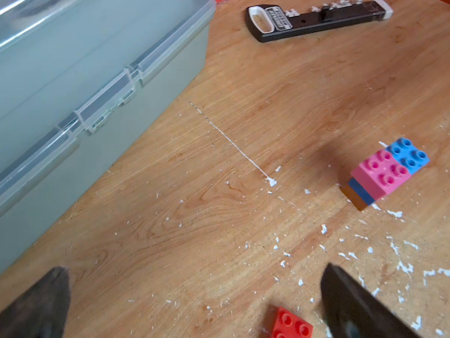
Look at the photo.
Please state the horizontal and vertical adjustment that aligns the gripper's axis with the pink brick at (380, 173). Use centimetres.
17.3 cm right, then 4.7 cm down
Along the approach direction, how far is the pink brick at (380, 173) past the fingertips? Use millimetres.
130 mm
